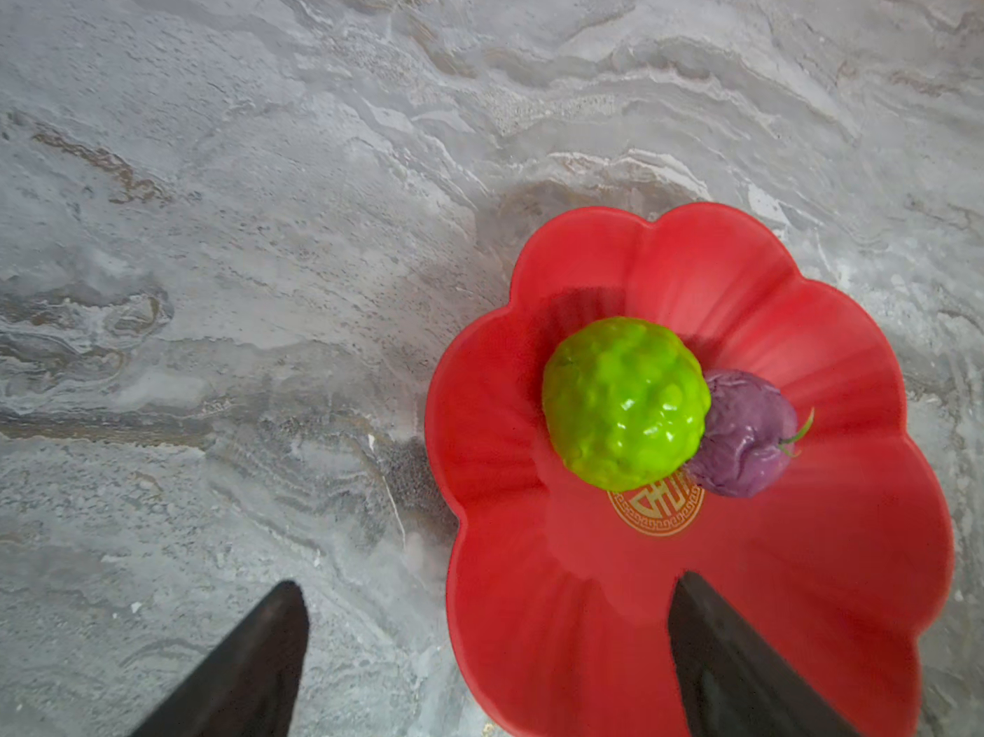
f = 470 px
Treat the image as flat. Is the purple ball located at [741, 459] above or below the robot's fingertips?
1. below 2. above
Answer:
2.
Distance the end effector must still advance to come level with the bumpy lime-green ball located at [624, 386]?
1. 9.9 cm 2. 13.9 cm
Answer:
1.
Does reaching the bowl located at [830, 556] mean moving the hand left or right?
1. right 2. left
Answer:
1.
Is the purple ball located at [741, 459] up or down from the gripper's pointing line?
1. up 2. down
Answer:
2.
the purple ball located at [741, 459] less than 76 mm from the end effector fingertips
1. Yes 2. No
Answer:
2.
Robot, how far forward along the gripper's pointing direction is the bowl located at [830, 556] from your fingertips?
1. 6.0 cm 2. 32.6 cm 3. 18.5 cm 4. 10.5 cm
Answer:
4.
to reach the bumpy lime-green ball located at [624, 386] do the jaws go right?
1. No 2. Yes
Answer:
2.
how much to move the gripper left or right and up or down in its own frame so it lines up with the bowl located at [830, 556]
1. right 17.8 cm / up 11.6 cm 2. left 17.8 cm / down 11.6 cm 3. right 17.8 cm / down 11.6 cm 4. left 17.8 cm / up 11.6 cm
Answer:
3.
